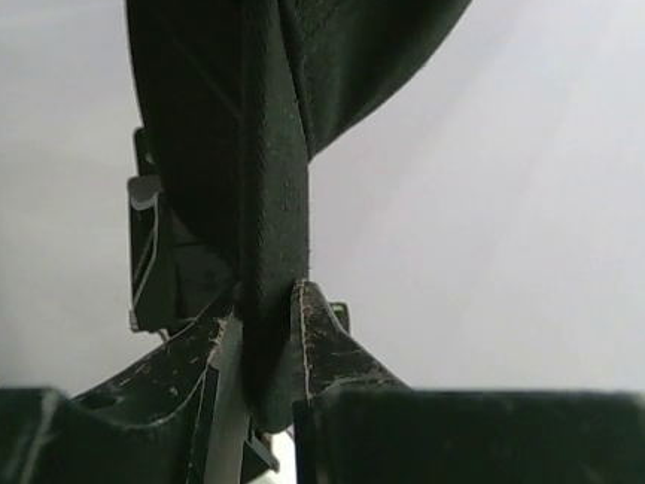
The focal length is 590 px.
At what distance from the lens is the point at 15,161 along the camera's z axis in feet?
2.153

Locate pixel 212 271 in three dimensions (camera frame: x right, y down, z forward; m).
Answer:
(-0.058, 0.015, 0.304)

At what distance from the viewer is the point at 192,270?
300 mm

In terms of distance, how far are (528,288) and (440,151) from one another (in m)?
0.225

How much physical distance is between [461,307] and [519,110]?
0.259m

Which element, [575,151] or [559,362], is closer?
[575,151]

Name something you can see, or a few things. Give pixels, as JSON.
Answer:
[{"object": "black hat", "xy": [274, 43]}]

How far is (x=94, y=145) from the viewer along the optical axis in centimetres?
66.1

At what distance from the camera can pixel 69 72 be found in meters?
0.635

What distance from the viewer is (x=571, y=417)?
0.034m

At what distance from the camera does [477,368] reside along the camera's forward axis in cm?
81.4

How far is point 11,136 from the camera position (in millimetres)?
647

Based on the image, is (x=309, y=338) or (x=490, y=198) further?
(x=490, y=198)

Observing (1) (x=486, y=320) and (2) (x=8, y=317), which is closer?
(2) (x=8, y=317)

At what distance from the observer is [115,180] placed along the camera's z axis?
0.676m

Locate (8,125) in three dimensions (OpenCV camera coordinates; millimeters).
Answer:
(-359, -133, 643)

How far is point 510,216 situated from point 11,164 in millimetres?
605
